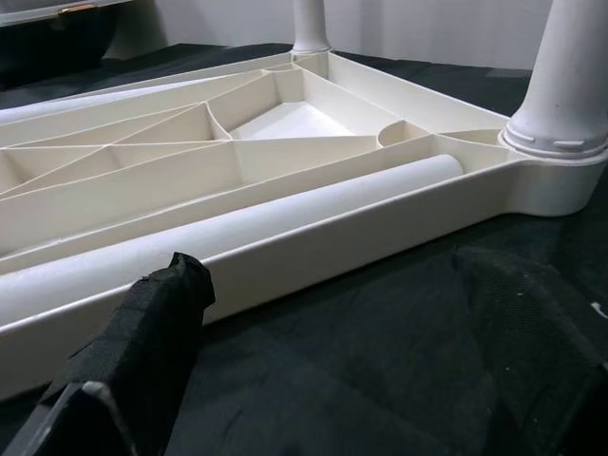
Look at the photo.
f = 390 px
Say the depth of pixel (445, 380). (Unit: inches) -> 5.8
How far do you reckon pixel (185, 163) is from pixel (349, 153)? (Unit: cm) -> 10.9
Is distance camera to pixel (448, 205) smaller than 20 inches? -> yes
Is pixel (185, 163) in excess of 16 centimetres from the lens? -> yes
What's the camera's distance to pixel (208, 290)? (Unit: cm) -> 10.1
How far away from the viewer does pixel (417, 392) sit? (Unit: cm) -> 14.4
